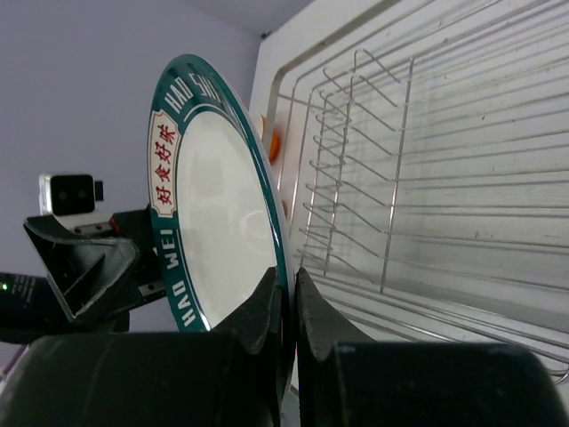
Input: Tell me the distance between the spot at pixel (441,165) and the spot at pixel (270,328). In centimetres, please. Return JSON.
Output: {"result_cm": 35.0}
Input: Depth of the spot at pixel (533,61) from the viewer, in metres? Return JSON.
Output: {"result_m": 0.312}
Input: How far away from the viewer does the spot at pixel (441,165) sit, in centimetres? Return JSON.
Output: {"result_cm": 37.7}
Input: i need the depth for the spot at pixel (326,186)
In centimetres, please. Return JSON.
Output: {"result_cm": 53.6}
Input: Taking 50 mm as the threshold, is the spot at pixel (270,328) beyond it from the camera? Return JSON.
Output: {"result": true}
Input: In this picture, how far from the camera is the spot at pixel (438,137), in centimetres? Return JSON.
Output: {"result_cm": 38.5}
